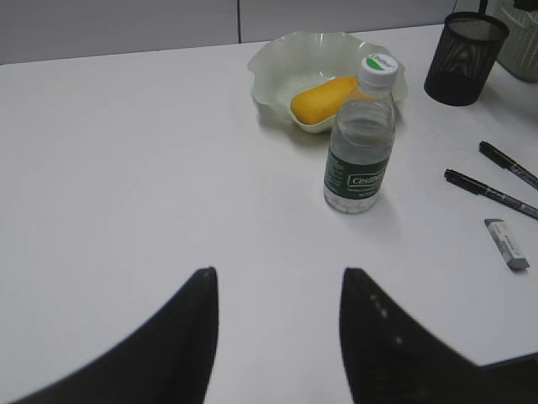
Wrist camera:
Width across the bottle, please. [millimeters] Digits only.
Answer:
55
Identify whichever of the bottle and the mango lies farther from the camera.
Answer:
mango
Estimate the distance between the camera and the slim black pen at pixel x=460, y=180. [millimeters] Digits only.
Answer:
478
